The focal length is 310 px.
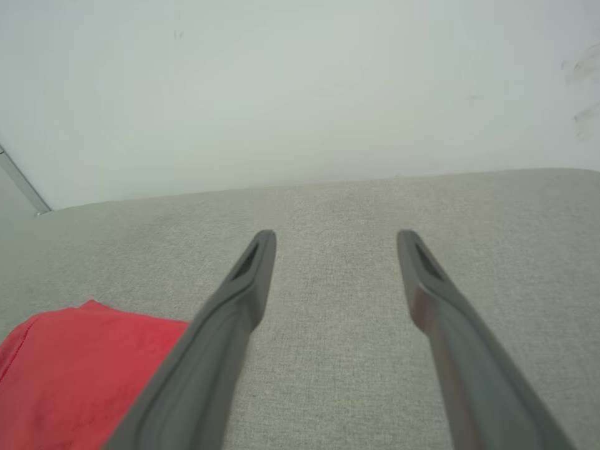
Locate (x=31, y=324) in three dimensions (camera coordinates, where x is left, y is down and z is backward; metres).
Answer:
(0.269, 0.100, -0.326)

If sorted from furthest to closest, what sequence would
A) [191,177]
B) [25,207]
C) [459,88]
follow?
[25,207]
[191,177]
[459,88]

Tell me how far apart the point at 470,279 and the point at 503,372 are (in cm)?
25.6

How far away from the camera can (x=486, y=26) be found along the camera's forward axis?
47.4cm

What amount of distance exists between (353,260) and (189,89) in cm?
55.3

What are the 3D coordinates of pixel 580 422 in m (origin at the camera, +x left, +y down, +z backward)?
(-0.186, 0.132, -0.177)

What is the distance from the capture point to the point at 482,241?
12.44 inches

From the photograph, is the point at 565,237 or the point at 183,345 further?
the point at 565,237

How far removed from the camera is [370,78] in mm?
568

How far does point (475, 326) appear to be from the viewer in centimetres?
6.7

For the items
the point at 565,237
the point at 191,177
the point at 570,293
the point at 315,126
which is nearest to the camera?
the point at 570,293

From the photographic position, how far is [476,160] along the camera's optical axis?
60.4cm

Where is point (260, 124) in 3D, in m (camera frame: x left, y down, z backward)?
(0.085, -0.219, -0.677)

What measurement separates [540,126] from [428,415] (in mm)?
594

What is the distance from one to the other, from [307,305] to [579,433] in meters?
0.221

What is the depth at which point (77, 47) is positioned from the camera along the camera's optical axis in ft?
2.214

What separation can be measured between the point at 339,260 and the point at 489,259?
15.7 cm

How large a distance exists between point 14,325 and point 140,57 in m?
0.543

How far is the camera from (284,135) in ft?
2.226

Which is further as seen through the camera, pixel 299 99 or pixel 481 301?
pixel 299 99

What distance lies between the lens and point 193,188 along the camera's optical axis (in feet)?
2.715

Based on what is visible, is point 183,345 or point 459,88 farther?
point 459,88

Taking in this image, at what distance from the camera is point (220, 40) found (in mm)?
596
